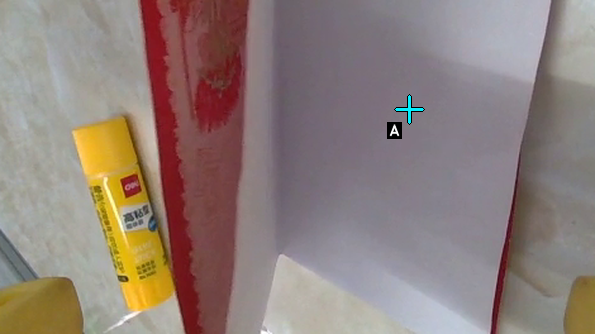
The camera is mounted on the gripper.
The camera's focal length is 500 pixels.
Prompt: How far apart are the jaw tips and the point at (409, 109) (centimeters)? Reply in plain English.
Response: My estimate: 6.1 cm.

